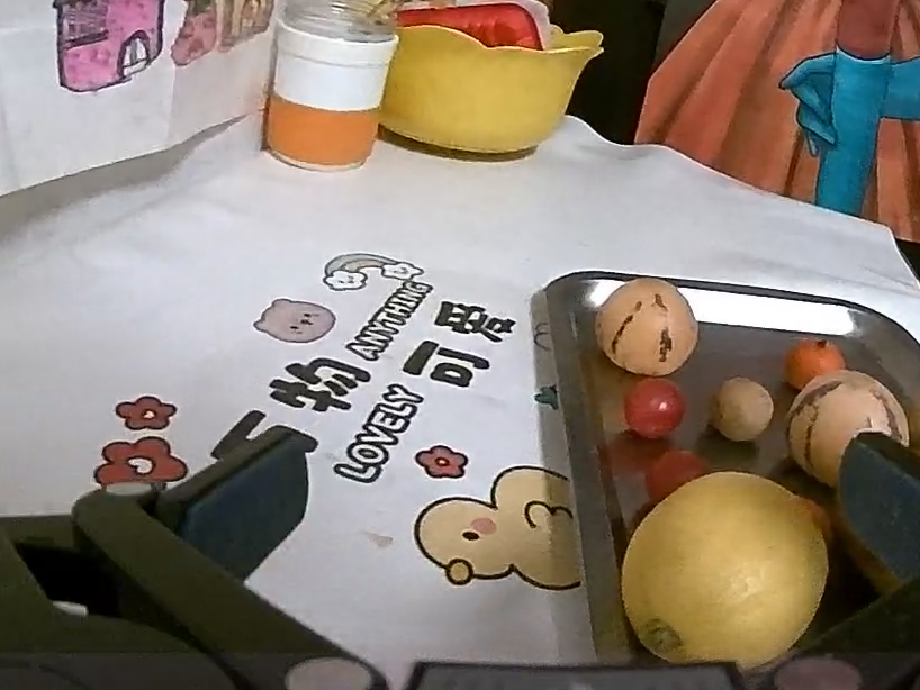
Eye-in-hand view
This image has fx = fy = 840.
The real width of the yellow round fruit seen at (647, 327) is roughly 45 mm.
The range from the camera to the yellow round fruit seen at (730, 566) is 198 mm.
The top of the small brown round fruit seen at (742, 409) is 24 mm above the table.
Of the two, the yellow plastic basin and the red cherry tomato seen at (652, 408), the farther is the yellow plastic basin.
